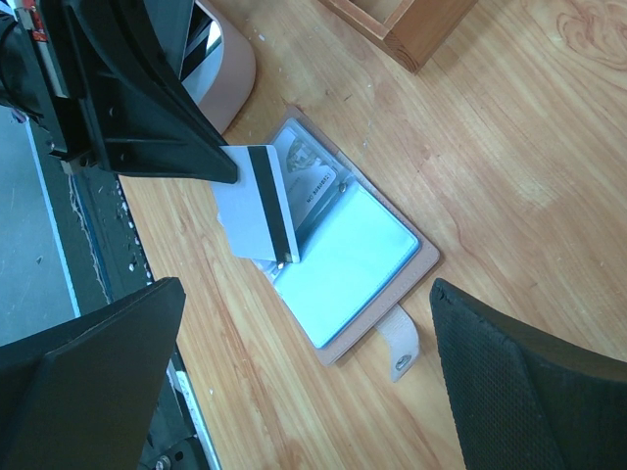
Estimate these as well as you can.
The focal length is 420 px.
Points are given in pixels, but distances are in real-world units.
[INFO] d(the point at (552, 297), the point at (246, 386)): 21.9 cm
[INFO] more remote of the point at (456, 337) and the point at (246, 386): The point at (246, 386)
[INFO] the point at (118, 248) distance from lens: 42.9 cm
[INFO] the point at (552, 297) vs the point at (178, 379) farther: The point at (178, 379)
[INFO] camera range to the point at (115, 225): 43.5 cm
[INFO] spatial distance the point at (178, 379) to the point at (456, 337): 30.6 cm
[INFO] the point at (147, 216) depth: 40.5 cm
